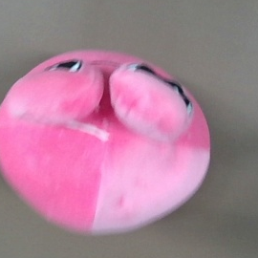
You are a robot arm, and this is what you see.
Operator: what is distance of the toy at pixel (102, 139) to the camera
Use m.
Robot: 0.244 m
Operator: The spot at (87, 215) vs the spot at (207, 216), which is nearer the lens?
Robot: the spot at (87, 215)
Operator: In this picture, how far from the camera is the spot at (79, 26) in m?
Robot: 0.369 m
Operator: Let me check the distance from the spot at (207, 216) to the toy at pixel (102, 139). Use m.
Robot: 0.218 m
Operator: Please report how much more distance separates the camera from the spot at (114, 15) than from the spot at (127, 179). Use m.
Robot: 0.104 m
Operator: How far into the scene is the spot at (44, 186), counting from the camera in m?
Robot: 0.281 m
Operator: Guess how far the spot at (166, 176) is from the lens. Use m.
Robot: 0.278 m
